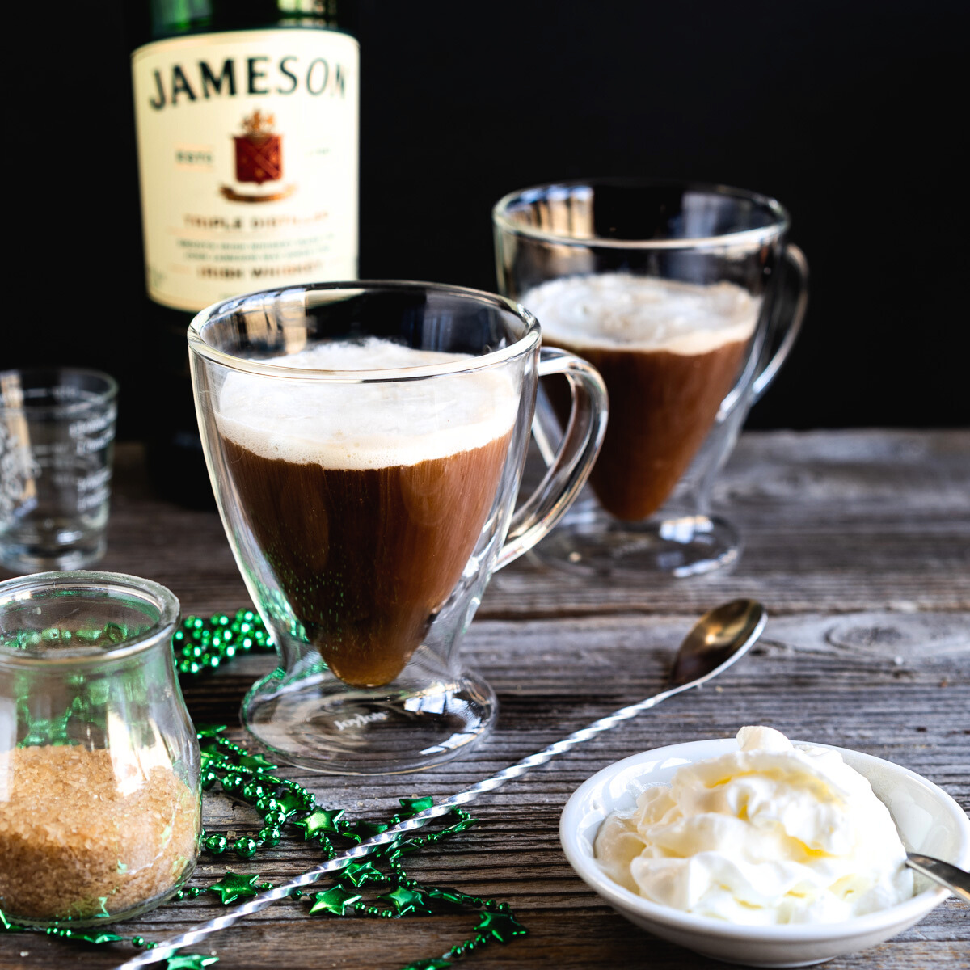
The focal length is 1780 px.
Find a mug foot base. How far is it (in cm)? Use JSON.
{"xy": [368, 722], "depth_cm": 46.0}
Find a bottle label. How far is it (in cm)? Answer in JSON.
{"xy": [246, 162], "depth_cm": 56.3}
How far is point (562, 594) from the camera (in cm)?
55.0
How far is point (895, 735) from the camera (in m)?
0.462
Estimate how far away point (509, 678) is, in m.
0.492
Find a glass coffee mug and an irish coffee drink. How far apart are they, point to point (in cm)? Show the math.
Glass coffee mug: pixel (378, 499), depth ≈ 43.0 cm
Irish coffee drink: pixel (367, 491), depth ≈ 42.8 cm
Difference in the image plane ≈ 0.3 cm
Depth difference = 43.0 - 42.8 = 0.2 cm
Distance = sqrt(difference in the image plane^2 + depth difference^2) = sqrt(0.3^2 + 0.2^2) = 0.4 cm
